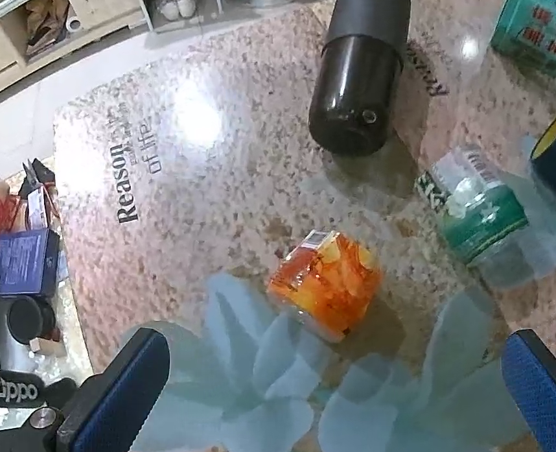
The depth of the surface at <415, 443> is 25.3 centimetres.
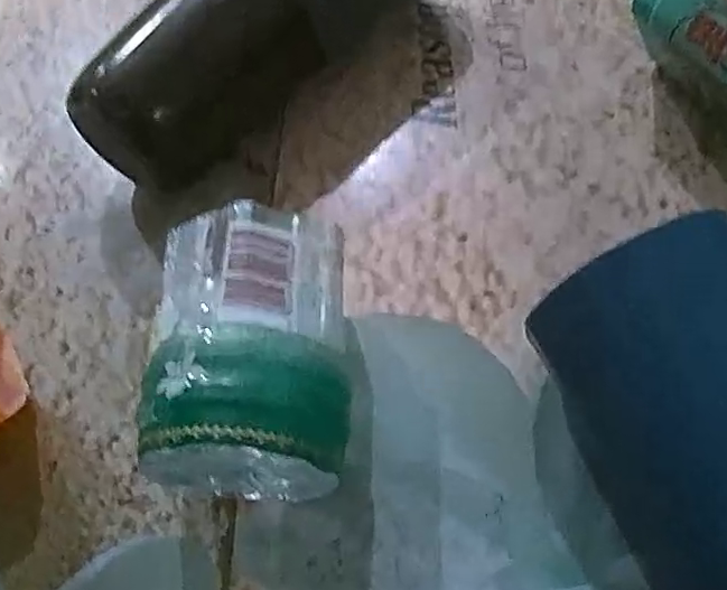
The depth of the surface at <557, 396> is 23.0 centimetres.
